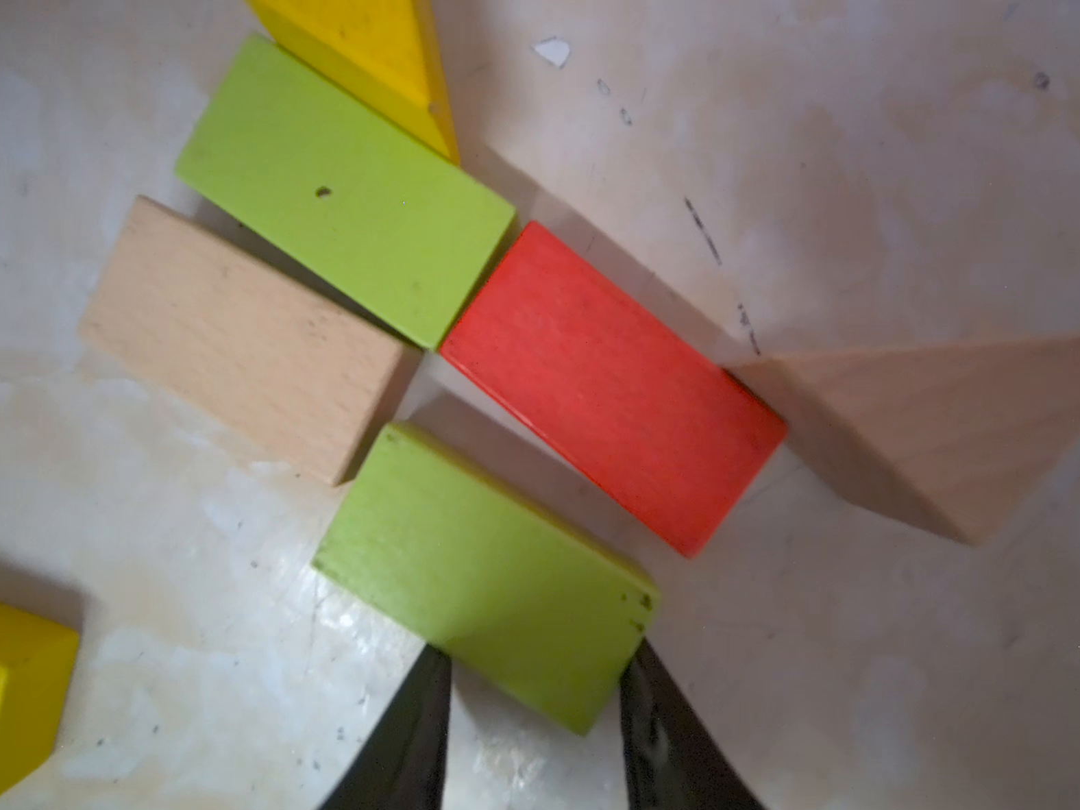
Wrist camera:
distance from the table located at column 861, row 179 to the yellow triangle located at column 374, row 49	9.9 centimetres
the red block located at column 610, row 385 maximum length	6.1 centimetres
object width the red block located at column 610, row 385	3.0 centimetres
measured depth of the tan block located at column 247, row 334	9.0 centimetres
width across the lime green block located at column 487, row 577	3.1 centimetres
